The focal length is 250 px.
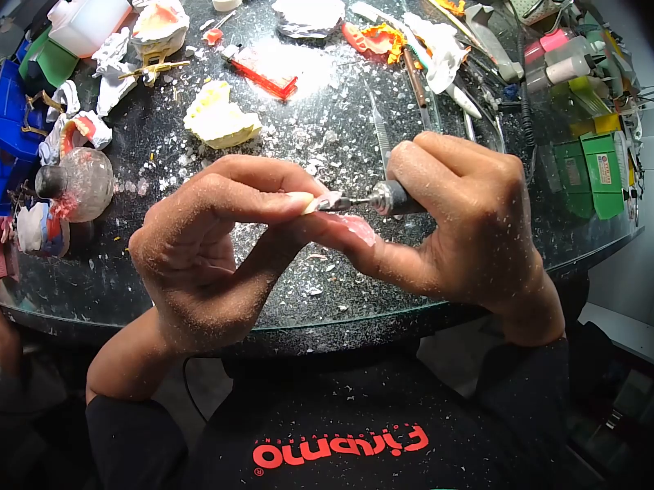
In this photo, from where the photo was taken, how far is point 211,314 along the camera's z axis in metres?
0.101

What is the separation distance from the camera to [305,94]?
201mm

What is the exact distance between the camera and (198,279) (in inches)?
4.04

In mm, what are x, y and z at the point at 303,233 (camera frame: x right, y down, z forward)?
(-10, -5, 108)

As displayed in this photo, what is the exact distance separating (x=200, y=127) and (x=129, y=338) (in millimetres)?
182

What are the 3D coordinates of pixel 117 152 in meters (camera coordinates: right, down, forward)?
(-0.217, -0.096, 0.180)

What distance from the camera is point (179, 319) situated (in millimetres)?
98

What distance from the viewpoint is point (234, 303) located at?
10.1cm

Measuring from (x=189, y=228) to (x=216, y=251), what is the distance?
57 millimetres

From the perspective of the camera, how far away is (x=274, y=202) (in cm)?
9.5

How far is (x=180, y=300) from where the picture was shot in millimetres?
94

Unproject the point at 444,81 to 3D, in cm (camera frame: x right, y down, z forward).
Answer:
(11.9, -16.1, 19.0)

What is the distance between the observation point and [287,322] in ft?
0.738

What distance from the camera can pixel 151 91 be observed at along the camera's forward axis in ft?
0.576
